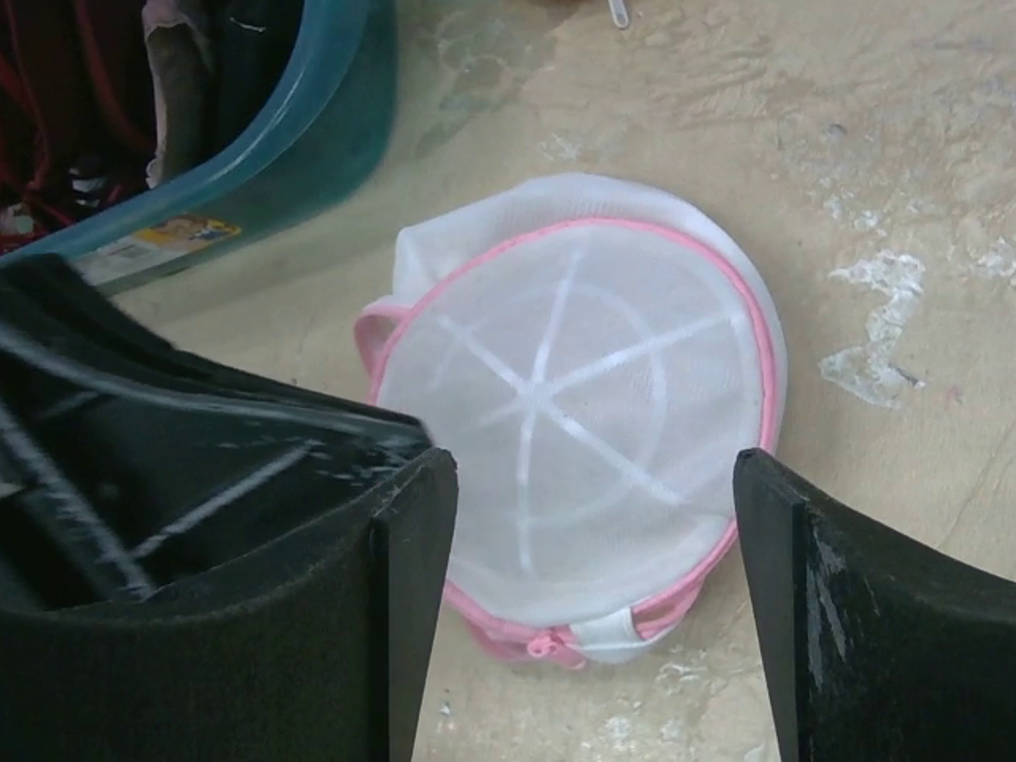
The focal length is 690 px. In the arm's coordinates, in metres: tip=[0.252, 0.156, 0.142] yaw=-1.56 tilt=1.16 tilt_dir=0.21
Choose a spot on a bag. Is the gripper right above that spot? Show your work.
Bag: at (43, 96)
Where the gripper would land: (705, 490)
Error right in the image: about -0.299 m
Error up in the image: about 0.193 m
Image right, in the arm's axes = (cos(yaw), sin(yaw)) = (cos(-1.56), sin(-1.56)) = (0.011, -1.000)
Image up, in the arm's axes = (-sin(yaw), cos(yaw)) = (1.000, 0.011)
Move = error right * image right + error up * image up = -0.299 * (0.011, -1.000) + 0.193 * (1.000, 0.011) = (0.190, 0.301) m
New position = tip + move = (0.252, 0.156) + (0.190, 0.301) = (0.442, 0.457) m
Distance to move = sqrt(0.190^2 + 0.301^2) = 0.356 m
Lined up (within 0.02 m)? 0.356 >= 0.02, so no
